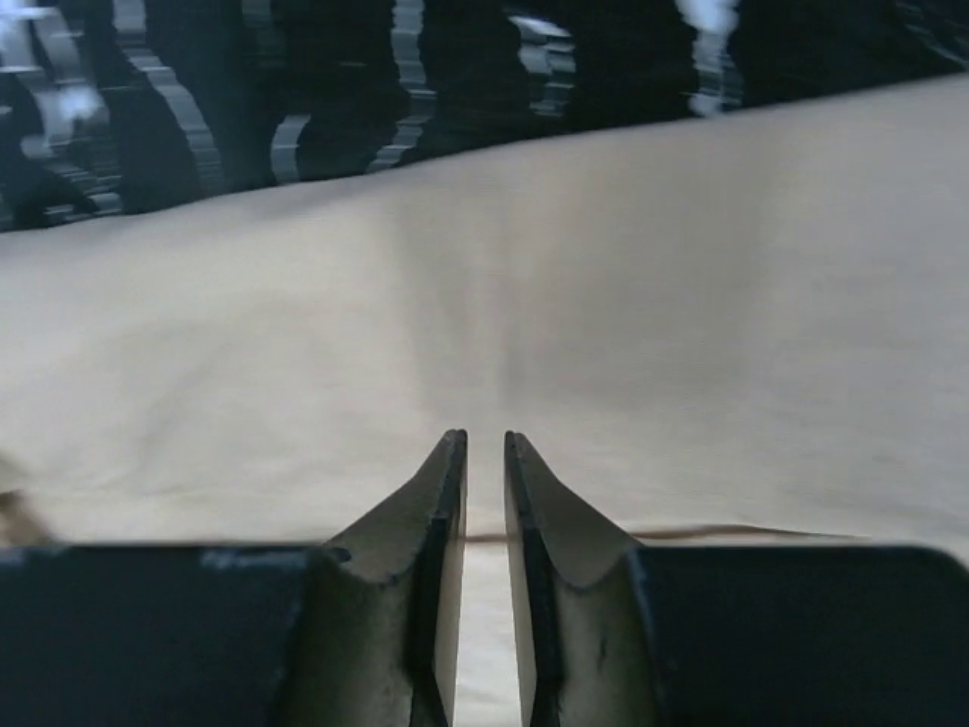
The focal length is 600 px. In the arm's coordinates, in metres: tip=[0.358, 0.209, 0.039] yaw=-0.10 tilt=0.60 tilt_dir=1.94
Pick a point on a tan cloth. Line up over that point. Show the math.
Tan cloth: at (715, 311)
Going straight down, the gripper lands at: (509, 410)
Gap right in the picture ≈ 0.053 m
Gap up in the picture ≈ 0.033 m
Picture right, in the arm's axes = (cos(yaw), sin(yaw)) = (cos(-0.10), sin(-0.10)) = (0.995, -0.100)
Picture up, in the arm's axes = (-sin(yaw), cos(yaw)) = (0.100, 0.995)
Move = gap right * picture right + gap up * picture up = 0.053 * (0.995, -0.100) + 0.033 * (0.100, 0.995) = (0.056, 0.028) m
New position = tip + move = (0.358, 0.209) + (0.056, 0.028) = (0.414, 0.237) m
Length of the move = sqrt(0.056^2 + 0.028^2) = 0.063 m
Lined up already (within 0.02 m)? 0.063 >= 0.02, so no
